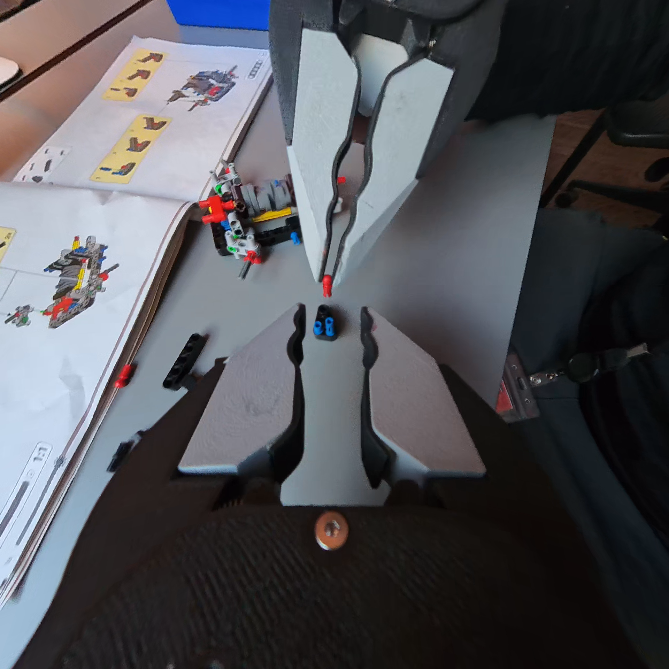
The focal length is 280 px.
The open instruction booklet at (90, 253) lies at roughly 0.215 m from the camera.
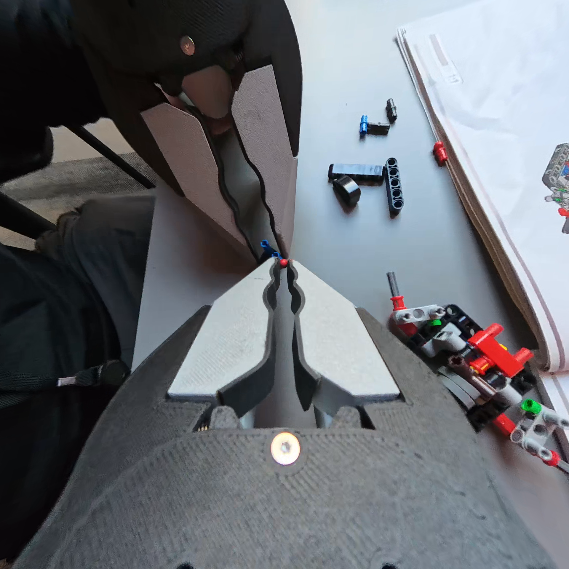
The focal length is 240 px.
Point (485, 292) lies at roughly 0.146 m from the camera.
